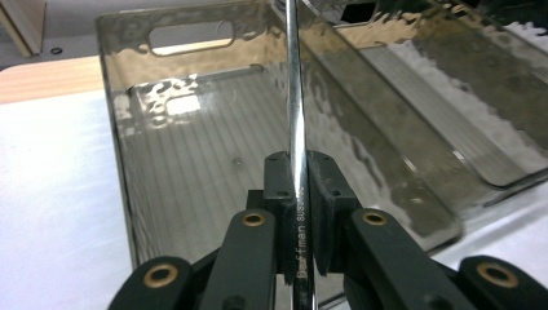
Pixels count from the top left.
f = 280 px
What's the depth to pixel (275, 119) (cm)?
27.8 centimetres
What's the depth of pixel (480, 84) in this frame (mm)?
291 millimetres
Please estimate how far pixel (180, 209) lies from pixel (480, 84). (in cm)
31.9 centimetres
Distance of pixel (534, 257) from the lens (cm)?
22.0 centimetres
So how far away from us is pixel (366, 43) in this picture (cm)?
38.3 centimetres
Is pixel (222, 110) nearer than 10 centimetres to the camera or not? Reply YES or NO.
NO
